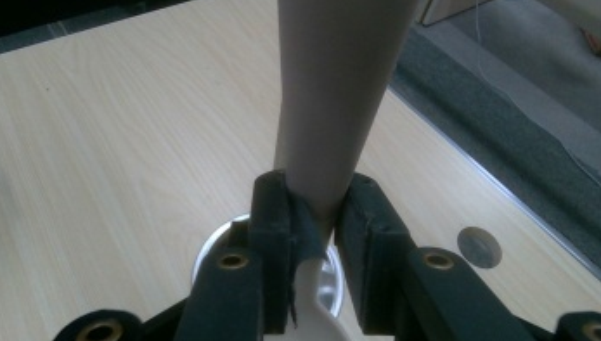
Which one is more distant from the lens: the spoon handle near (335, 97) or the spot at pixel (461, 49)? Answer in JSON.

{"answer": "spot at pixel (461, 49)"}

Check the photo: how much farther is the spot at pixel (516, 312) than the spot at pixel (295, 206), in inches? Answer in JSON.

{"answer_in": 11.8}

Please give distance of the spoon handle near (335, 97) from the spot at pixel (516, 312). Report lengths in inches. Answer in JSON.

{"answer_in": 16.5}

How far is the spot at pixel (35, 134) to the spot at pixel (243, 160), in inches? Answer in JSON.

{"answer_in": 9.7}

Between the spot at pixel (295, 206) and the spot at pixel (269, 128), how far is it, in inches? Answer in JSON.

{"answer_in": 15.5}

